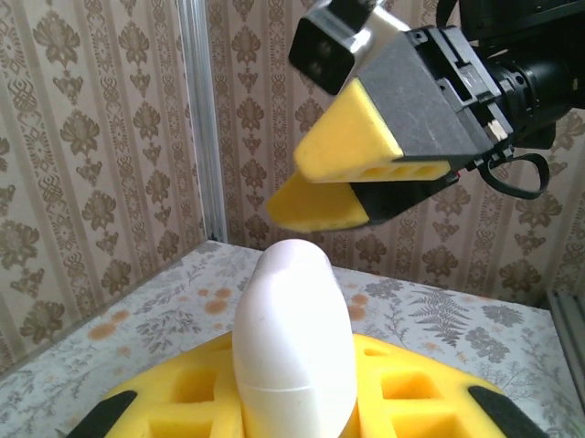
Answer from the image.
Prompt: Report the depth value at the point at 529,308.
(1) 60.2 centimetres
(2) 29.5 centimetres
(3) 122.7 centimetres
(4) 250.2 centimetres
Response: (1)

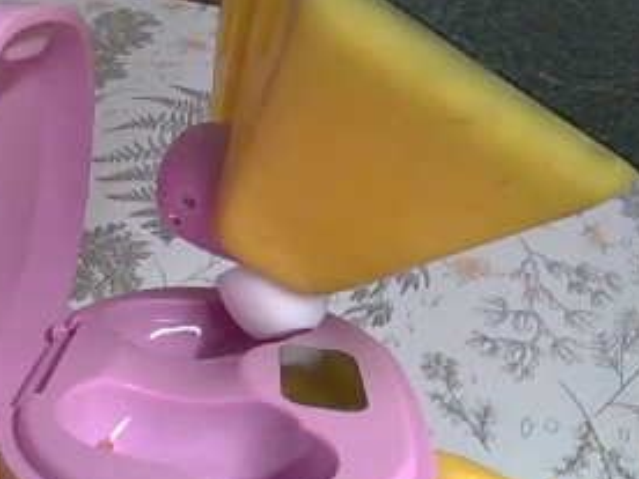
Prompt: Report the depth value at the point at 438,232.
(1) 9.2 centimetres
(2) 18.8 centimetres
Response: (1)

